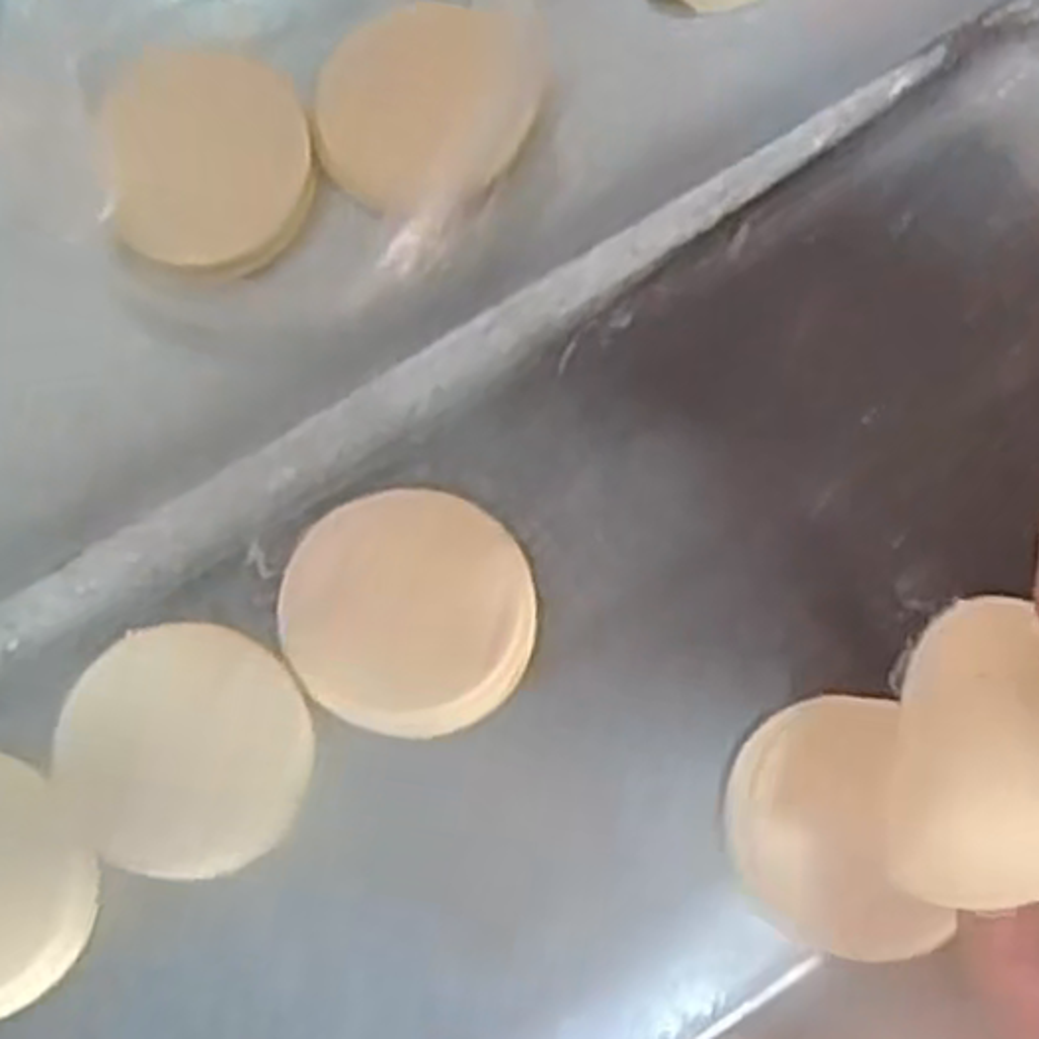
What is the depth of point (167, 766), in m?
0.494
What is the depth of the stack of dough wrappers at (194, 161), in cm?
57.3
